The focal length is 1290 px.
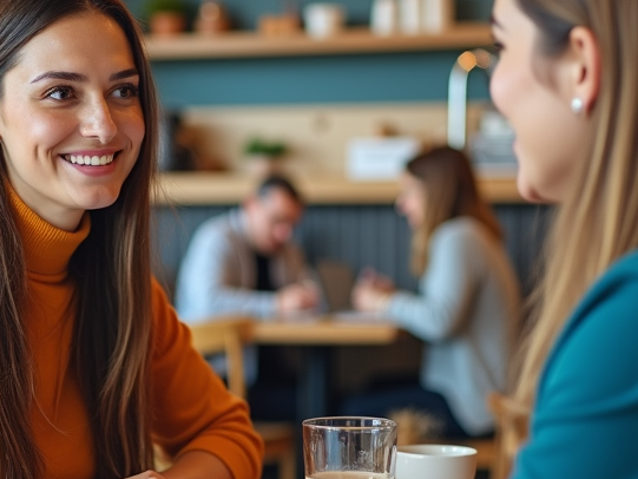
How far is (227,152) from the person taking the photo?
672cm

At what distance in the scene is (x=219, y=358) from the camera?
4794 millimetres

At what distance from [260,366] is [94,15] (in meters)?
3.45

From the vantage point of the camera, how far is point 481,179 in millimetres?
5969

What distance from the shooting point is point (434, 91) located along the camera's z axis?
6396mm

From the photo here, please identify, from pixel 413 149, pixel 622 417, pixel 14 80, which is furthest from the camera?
pixel 413 149

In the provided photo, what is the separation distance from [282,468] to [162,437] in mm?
2779

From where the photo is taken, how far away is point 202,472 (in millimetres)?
1646

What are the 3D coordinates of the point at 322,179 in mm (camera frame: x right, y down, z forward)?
(16, -292, 6366)

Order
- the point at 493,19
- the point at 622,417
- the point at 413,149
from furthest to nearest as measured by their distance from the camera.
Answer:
the point at 413,149
the point at 493,19
the point at 622,417

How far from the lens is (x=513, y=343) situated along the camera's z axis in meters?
4.50

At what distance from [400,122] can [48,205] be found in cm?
485

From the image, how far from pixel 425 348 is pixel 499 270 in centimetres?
181

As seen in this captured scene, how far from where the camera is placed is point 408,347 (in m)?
6.26

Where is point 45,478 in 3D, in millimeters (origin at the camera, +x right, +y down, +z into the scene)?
(-339, 296, 1587)

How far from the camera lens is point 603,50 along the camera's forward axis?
0.97m

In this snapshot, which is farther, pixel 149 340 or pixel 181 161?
pixel 181 161

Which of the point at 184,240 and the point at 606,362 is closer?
the point at 606,362

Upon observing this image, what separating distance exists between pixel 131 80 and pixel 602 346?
101cm

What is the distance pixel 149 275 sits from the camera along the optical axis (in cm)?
179

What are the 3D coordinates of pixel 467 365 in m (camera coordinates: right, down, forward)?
(0.49, 0.42, 4.37)

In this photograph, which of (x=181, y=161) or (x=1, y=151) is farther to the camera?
(x=181, y=161)

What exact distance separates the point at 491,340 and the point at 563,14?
3455mm
